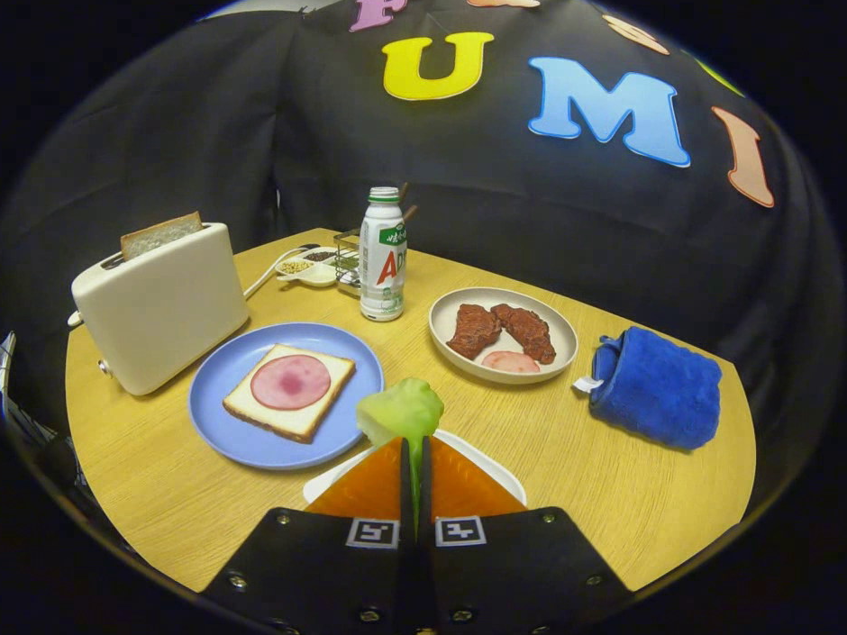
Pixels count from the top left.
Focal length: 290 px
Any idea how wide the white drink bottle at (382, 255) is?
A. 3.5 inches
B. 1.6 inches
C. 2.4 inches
C
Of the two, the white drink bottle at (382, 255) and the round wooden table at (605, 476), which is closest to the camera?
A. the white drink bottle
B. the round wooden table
B
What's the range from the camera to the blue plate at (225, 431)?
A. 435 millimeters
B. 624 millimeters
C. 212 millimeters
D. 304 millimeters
C
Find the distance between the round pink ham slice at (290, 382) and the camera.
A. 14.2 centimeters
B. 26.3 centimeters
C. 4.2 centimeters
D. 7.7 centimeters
B
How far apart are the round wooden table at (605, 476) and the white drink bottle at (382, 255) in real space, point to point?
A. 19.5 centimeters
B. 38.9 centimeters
B
